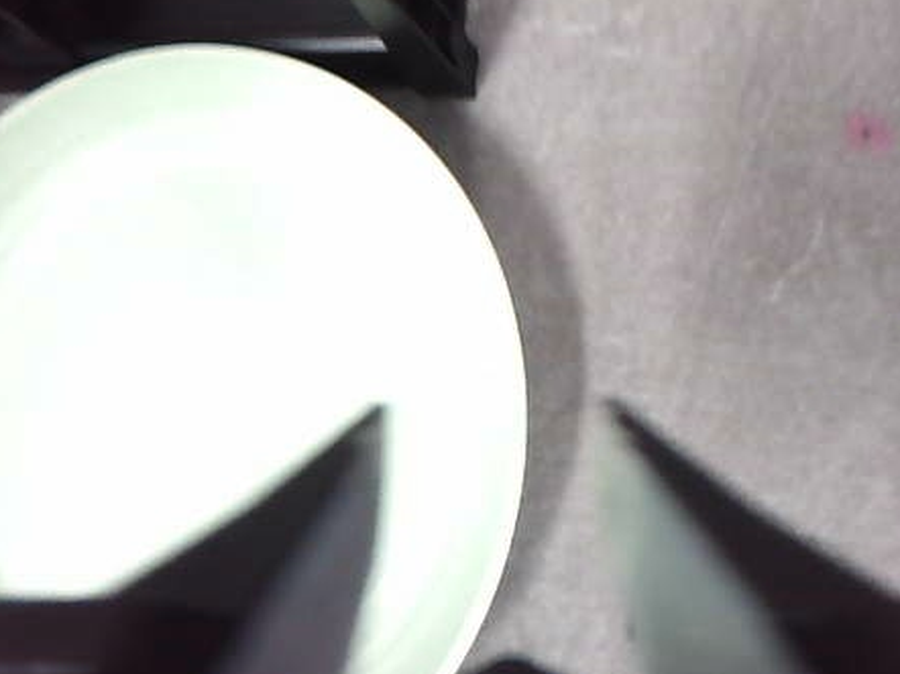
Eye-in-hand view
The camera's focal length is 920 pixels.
the green plate at column 176, row 373 separation from fingertips (centimeters) = 15.9
